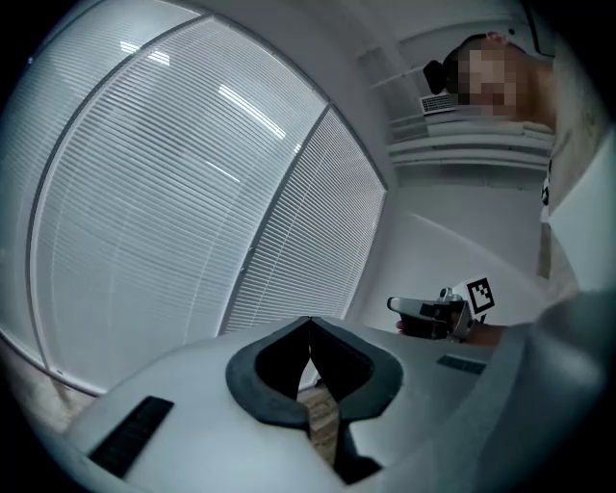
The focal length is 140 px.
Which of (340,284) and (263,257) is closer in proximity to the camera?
(263,257)

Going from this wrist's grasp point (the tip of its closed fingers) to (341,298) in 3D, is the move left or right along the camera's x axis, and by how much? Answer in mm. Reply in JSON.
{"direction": "right", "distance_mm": 294}

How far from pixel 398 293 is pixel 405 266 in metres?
0.295

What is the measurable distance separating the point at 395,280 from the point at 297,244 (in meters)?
1.176

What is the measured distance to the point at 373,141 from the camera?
47.88 inches

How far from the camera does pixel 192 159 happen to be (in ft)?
1.494

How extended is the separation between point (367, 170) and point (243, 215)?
119.0 cm

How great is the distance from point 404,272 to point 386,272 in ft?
0.645

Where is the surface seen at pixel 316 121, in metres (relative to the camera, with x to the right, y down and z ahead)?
(0.053, -0.830, 0.797)

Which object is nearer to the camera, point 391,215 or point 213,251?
point 213,251

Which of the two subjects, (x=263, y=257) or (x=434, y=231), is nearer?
(x=263, y=257)

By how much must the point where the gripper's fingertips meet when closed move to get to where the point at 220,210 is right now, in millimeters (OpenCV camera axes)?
(-398, -211, 473)

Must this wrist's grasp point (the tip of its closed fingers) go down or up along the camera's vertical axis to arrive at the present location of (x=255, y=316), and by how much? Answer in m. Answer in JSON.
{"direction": "down", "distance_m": 0.355}

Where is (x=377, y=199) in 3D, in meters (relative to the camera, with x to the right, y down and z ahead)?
(0.742, -0.492, 1.428)

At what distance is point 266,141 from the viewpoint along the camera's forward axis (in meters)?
0.640

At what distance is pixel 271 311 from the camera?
83.2 centimetres

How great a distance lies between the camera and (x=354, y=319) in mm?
1472

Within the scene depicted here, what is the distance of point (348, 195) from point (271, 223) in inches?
27.49

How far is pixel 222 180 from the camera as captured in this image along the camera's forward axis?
561 mm

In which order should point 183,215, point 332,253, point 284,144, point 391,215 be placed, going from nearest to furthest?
point 183,215, point 284,144, point 332,253, point 391,215

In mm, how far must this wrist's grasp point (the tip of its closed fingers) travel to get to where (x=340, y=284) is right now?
1179

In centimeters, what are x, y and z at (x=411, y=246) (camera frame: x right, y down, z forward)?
(113.3, 0.3, 140.2)

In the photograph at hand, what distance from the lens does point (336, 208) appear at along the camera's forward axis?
3.434 ft

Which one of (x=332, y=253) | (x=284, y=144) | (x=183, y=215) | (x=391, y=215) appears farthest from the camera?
(x=391, y=215)

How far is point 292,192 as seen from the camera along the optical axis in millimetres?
801

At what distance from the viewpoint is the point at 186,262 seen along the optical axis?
515 mm

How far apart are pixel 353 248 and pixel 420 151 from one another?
5.009 feet
